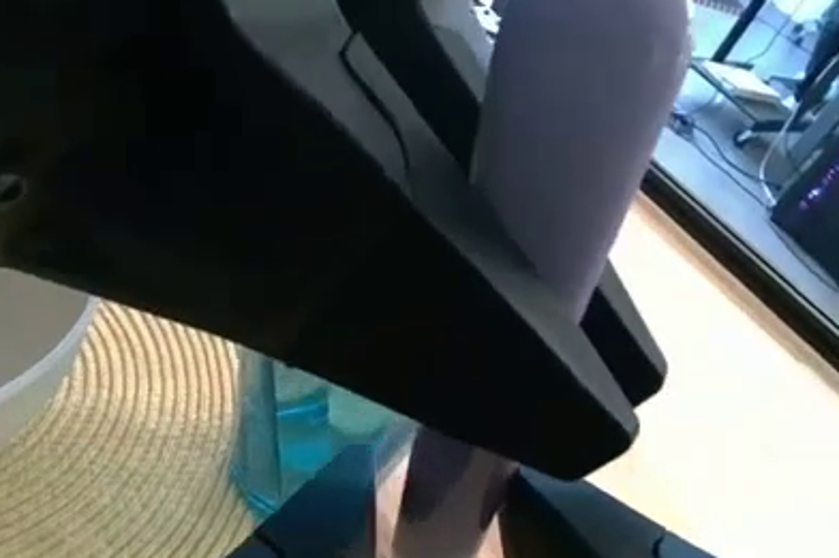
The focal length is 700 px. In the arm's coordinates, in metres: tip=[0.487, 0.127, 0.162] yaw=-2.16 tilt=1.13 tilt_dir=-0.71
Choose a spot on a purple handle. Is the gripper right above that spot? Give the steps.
Purple handle: pixel (441, 512)
Where the gripper would land: (445, 469)
Error right in the picture ≈ -0.003 m
Error up in the picture ≈ -0.012 m
Picture right, in the arm's axes = (cos(yaw), sin(yaw)) = (cos(-2.16), sin(-2.16)) = (-0.556, -0.831)
Picture up, in the arm's axes = (-sin(yaw), cos(yaw)) = (0.831, -0.556)
Move = error right × picture right + error up × picture up = -0.003 × (-0.556, -0.831) + (-0.012) × (0.831, -0.556) = (-0.008, 0.009) m
New position = tip + move = (0.487, 0.127) + (-0.008, 0.009) = (0.479, 0.136) m
Distance to move = √((-0.008)² + 0.009²) = 0.012 m
Lined up (within 0.02 m)? 0.012 < 0.02, so yes
